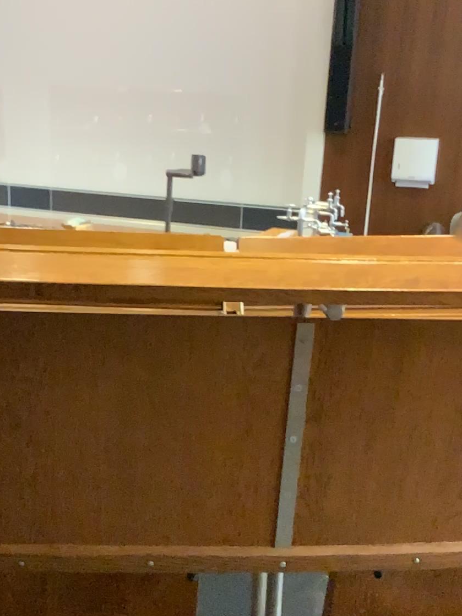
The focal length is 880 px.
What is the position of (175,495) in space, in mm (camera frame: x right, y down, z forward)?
(-90, 304, 1428)

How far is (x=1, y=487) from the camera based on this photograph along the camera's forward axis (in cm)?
139

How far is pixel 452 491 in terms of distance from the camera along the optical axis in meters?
1.51

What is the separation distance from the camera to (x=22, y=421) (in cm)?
136

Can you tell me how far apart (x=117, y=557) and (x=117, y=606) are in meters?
0.21

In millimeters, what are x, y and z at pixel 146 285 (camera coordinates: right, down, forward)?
(-112, -31, 1174)

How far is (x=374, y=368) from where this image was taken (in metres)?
1.40

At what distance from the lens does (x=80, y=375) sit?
1.34 metres

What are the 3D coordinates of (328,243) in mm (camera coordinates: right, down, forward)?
(144, -95, 1321)

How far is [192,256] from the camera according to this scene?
123 centimetres

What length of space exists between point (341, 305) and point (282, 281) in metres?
0.09

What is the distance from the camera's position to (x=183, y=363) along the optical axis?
1.35 m

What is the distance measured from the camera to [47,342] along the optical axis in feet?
4.33

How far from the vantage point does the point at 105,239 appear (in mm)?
1257
